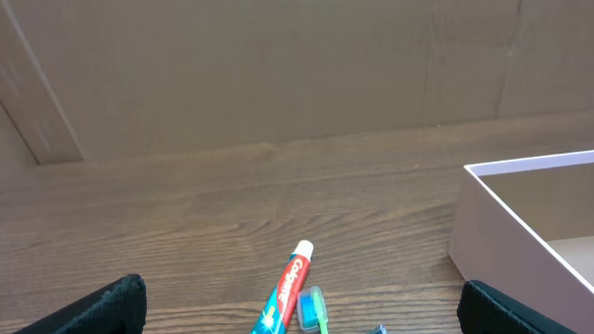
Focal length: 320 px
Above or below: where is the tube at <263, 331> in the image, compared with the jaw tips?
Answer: Below.
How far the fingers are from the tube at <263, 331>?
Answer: About 18.3 cm.
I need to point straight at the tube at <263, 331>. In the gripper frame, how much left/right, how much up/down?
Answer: Left by 3.3 cm, down by 14.8 cm.
